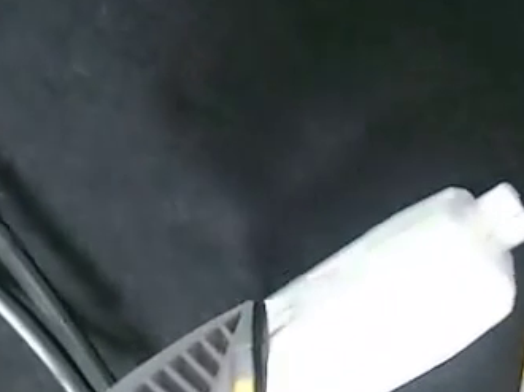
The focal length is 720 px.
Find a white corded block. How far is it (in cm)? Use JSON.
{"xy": [386, 310], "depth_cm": 12.4}
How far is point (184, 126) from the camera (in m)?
0.131
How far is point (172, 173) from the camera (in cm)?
13.5
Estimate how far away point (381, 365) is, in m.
0.127
